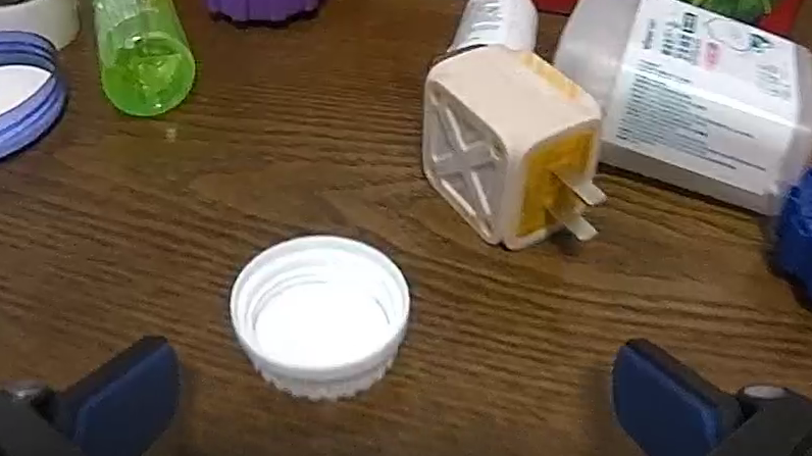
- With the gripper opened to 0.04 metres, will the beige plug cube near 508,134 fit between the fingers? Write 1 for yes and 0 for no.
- 0
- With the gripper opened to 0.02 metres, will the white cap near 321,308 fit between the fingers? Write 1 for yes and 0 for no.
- 0
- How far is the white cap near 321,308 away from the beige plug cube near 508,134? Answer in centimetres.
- 6.2 centimetres
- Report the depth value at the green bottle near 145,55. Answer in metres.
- 0.240 metres
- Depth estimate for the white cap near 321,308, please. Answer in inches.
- 6.8 inches
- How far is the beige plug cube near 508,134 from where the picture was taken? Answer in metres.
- 0.187 metres
